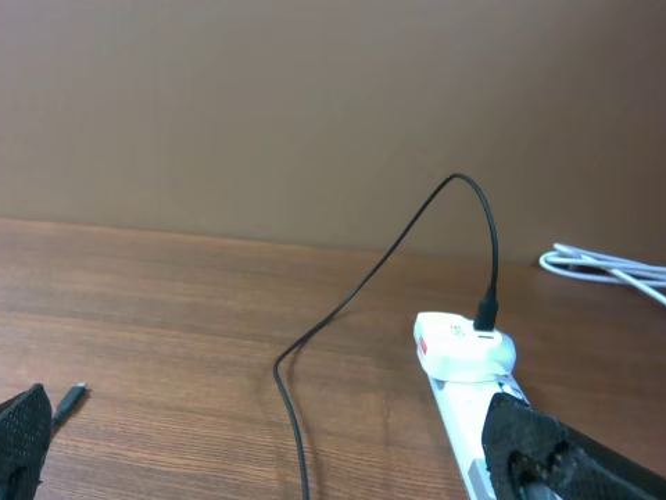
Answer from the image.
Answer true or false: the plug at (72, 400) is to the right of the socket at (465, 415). false
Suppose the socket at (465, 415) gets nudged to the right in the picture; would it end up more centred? no
